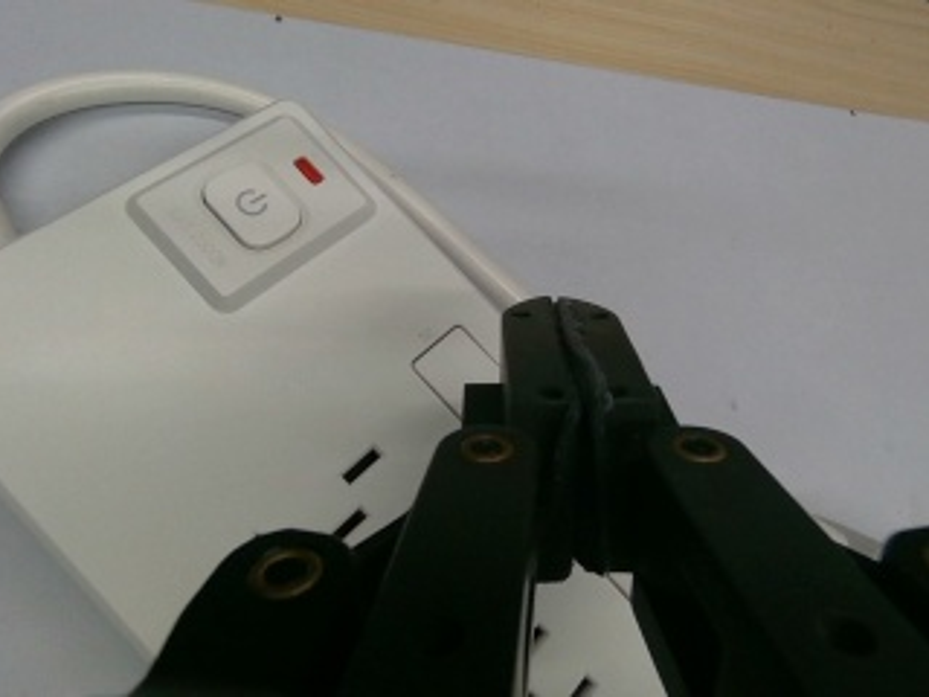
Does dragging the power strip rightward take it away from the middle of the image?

no

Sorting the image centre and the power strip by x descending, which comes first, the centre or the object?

the centre

